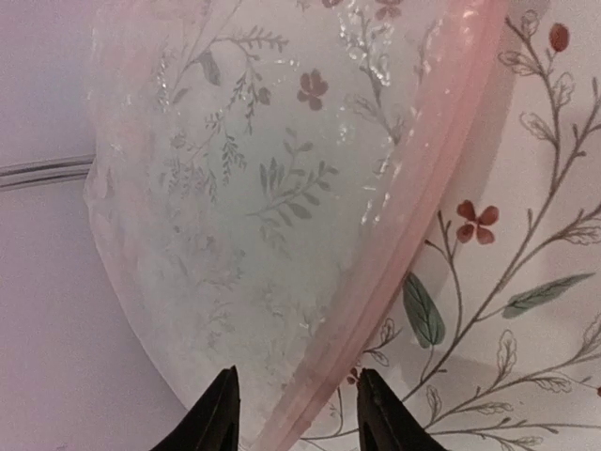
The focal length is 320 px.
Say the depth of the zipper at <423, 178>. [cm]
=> 9.4 cm
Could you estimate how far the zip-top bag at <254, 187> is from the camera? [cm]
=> 16.1 cm
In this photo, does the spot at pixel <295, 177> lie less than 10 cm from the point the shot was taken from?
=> No
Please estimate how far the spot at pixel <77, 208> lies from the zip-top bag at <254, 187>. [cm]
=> 47.5 cm
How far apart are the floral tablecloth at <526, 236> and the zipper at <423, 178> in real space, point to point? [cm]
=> 3.6 cm
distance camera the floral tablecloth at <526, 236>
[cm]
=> 7.2 cm
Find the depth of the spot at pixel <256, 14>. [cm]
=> 13.7 cm
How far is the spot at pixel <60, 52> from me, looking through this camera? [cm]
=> 30.4 cm
